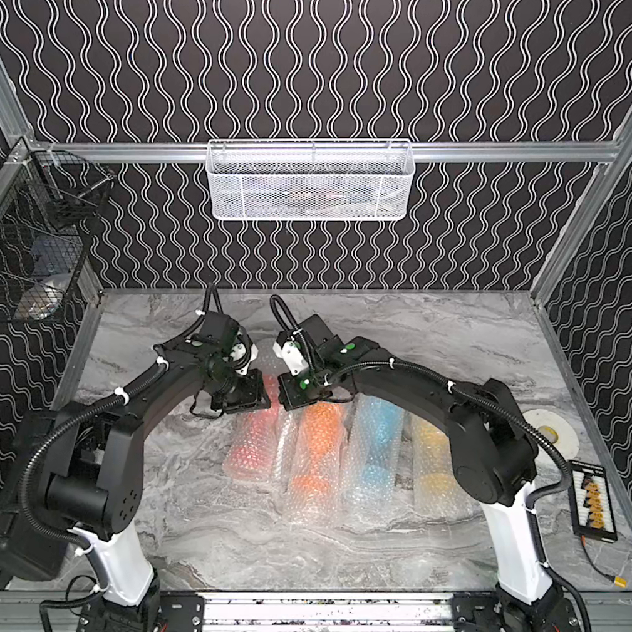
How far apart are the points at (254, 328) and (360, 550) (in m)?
0.56
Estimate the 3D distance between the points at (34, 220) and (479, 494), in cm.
100.4
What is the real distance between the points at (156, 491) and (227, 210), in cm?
56.5
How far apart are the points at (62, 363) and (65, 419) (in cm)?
71.4
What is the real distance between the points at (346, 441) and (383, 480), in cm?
10.6
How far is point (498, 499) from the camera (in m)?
0.55
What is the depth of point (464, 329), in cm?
115.9
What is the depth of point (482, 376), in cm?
106.2
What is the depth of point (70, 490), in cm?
49.2
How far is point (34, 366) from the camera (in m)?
0.99
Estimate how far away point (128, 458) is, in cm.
48.5
